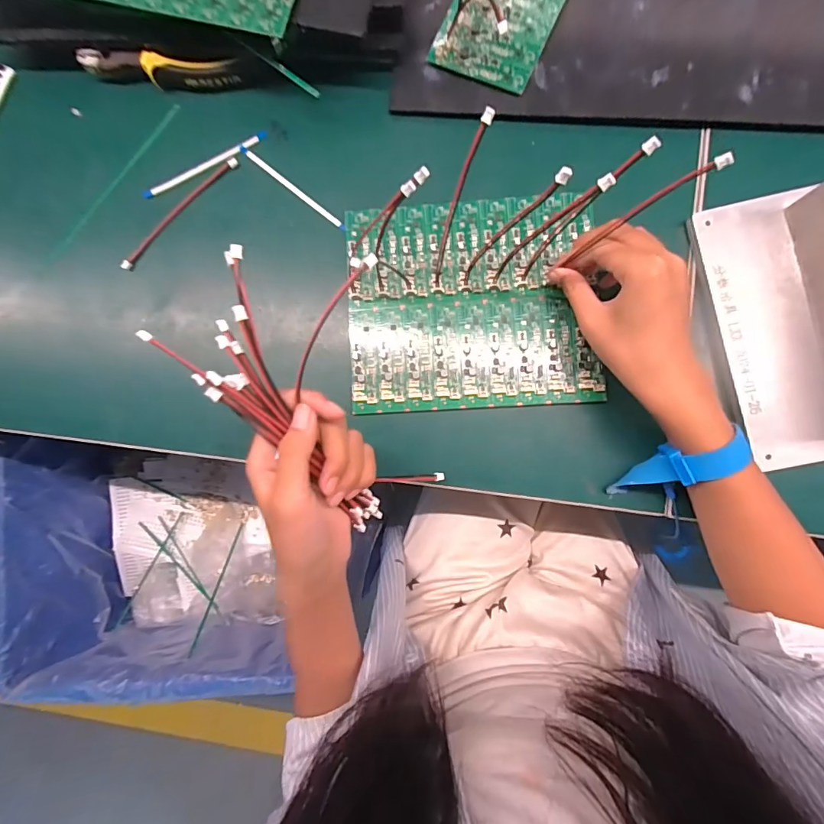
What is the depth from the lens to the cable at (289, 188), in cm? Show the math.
Opposite edges: (244, 151), (343, 228)
Physical size parallel to the image plane ≈ 10.7 cm
Size in the image = √((343 - 244)² + (228 - 151)²) = 125 px
Focal length ≈ 440 px
Depth = focal length · physical size / size in the image = 440 · 10.7 / 125 = 37.7 cm
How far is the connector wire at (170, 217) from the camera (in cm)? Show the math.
Opposite edges: (122, 268), (236, 157)
Physical size parallel to the image plane ≈ 13.7 cm
Size in the image = √((236 - 122)² + (268 - 157)²) = 159 px
Depth = focal length · physical size / size in the image = 440 · 13.7 / 159 = 37.9 cm
